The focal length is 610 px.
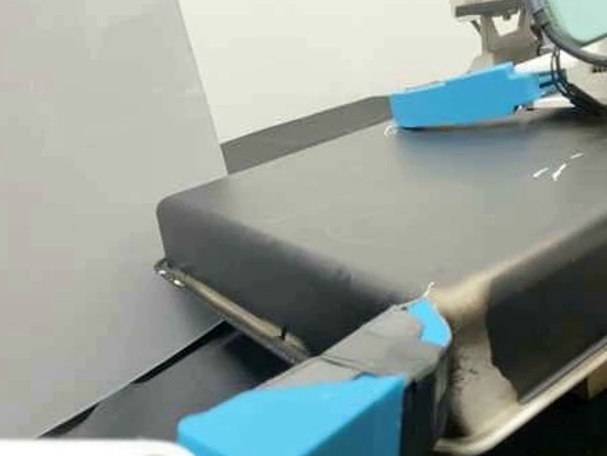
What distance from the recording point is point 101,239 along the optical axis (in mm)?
399

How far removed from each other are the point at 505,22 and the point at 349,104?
0.63 m

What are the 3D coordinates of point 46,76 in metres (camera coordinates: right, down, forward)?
(-0.147, -0.086, 0.371)

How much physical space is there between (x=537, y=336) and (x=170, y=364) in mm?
290

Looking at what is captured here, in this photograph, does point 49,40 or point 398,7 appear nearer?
point 49,40

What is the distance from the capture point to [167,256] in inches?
15.79

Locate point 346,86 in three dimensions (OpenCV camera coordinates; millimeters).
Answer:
(89, -291, 1278)

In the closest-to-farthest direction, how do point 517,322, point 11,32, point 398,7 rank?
point 517,322
point 11,32
point 398,7

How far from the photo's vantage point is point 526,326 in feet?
0.61

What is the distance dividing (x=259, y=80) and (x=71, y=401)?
0.92 metres

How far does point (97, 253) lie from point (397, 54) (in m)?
0.95

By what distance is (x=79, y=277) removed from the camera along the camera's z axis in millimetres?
391

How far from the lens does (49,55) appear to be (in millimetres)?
371

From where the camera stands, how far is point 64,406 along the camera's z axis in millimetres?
388

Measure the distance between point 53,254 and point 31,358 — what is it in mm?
62

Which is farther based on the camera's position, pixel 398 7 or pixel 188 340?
pixel 398 7

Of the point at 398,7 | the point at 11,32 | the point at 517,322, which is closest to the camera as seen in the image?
the point at 517,322

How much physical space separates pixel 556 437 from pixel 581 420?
1.7 cm

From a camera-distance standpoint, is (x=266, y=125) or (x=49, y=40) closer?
(x=49, y=40)

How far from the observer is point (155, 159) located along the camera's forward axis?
1.373 ft

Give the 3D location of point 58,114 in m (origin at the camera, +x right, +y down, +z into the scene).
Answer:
(-0.142, -0.066, 0.376)

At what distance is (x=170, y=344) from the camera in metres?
0.43

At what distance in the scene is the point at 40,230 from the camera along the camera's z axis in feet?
1.23
